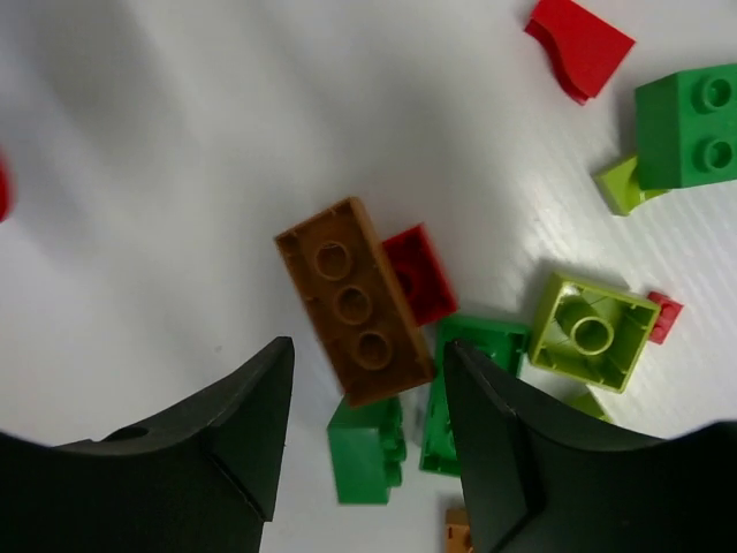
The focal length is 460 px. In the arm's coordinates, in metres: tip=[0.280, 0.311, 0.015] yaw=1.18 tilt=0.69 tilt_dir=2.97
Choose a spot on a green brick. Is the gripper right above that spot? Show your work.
Green brick: at (364, 434)
Spot straight below the gripper: (368, 347)
Error right in the image ≈ -0.003 m
Error up in the image ≈ -0.034 m
Image right, in the arm's axes = (cos(yaw), sin(yaw)) = (cos(1.18), sin(1.18)) = (0.381, 0.925)
Image up, in the arm's axes = (-sin(yaw), cos(yaw)) = (-0.925, 0.381)
Move = error right × image right + error up × image up = -0.003 × (0.381, 0.925) + (-0.034) × (-0.925, 0.381) = (0.030, -0.016) m
New position = tip + move = (0.280, 0.311) + (0.030, -0.016) = (0.310, 0.295) m
Length of the move = √(0.030² + (-0.016)²) = 0.034 m
Lined up (within 0.02 m)? 0.034 ≥ 0.02, so no
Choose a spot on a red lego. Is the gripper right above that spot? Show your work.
Red lego: at (410, 252)
Spot straight below the gripper: (368, 347)
Error right in the image ≈ 0.012 m
Error up in the image ≈ 0.030 m
Image right, in the arm's axes = (cos(yaw), sin(yaw)) = (cos(1.18), sin(1.18)) = (0.381, 0.925)
Image up, in the arm's axes = (-sin(yaw), cos(yaw)) = (-0.925, 0.381)
Move = error right × image right + error up × image up = 0.012 × (0.381, 0.925) + 0.030 × (-0.925, 0.381) = (-0.023, 0.023) m
New position = tip + move = (0.280, 0.311) + (-0.023, 0.023) = (0.257, 0.334) m
Length of the move = √((-0.023)² + 0.023²) = 0.033 m
Lined up (within 0.02 m)? 0.033 ≥ 0.02, so no
